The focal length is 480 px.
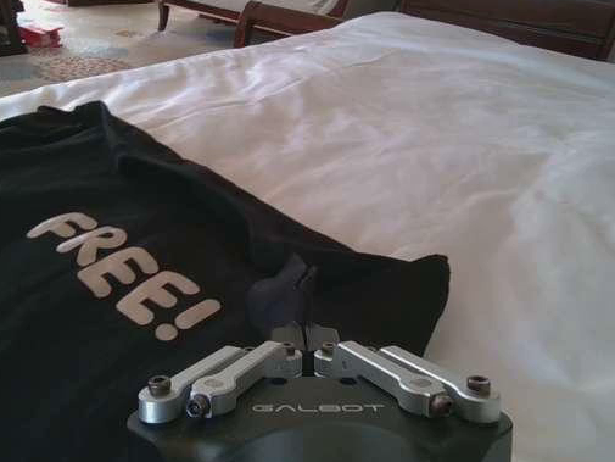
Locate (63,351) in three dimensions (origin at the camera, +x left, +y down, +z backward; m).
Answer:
(0.151, 0.075, -0.286)

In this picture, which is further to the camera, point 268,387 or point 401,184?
point 401,184

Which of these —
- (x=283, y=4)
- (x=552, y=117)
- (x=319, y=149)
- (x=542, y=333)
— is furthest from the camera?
(x=283, y=4)

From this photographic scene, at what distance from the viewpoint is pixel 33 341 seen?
0.944ft

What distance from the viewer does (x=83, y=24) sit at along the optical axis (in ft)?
11.973

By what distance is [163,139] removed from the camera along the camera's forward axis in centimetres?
53.3

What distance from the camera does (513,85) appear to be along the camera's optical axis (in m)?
0.876

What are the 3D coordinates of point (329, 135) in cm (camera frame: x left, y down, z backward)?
(-2.7, -12.2, -61.2)

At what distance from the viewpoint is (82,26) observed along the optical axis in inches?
141.99

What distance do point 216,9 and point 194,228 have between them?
3.380 m

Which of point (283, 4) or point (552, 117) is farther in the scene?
point (283, 4)

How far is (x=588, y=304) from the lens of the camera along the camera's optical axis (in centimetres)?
39.5

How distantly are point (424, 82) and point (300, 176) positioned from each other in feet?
1.443

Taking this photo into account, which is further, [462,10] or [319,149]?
[462,10]

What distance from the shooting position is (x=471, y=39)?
47.19 inches

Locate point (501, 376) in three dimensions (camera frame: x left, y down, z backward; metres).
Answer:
(-0.131, 0.098, -0.331)

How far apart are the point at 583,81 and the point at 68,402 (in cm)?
107.8

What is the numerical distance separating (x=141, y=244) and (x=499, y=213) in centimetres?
34.8

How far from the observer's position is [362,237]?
17.21 inches

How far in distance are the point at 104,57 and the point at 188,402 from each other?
333.8 cm

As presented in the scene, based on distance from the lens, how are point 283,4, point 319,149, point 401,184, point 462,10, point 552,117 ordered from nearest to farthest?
point 401,184
point 319,149
point 552,117
point 462,10
point 283,4

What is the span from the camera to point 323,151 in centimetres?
57.1

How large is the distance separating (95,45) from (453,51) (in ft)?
9.553
